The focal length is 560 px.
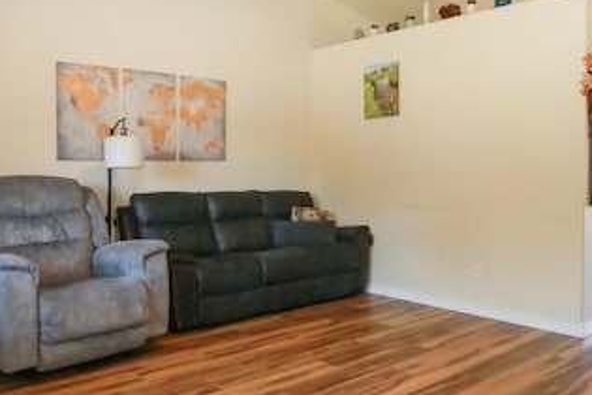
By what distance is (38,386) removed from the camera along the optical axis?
295 centimetres

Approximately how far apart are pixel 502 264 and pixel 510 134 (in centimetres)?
97

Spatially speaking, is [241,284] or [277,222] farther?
[277,222]

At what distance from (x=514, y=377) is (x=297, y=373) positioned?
1173 mm

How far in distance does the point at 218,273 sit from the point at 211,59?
6.77 feet

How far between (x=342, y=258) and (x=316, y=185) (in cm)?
117

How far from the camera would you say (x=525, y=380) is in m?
2.95

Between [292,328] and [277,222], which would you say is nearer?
[292,328]

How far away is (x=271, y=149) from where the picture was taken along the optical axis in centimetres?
547

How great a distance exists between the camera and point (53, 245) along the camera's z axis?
3.67 metres

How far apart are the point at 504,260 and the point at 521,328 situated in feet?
1.63

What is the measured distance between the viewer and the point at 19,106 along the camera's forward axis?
4058 mm

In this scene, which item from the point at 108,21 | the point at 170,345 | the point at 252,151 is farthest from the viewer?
the point at 252,151

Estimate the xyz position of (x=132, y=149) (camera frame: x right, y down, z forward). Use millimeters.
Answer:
(-1186, -354, 4084)

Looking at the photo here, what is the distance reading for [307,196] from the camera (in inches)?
214

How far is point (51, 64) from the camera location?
418 cm

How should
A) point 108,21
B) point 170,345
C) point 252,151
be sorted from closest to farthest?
point 170,345
point 108,21
point 252,151

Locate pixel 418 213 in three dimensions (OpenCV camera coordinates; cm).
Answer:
(105, 13, 472)

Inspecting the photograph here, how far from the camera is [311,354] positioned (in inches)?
133

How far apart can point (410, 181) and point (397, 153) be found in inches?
11.2

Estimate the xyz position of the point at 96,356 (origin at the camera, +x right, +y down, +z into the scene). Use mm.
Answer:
(-1108, 883, 3172)

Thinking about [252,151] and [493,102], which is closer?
[493,102]

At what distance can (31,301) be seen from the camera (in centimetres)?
296
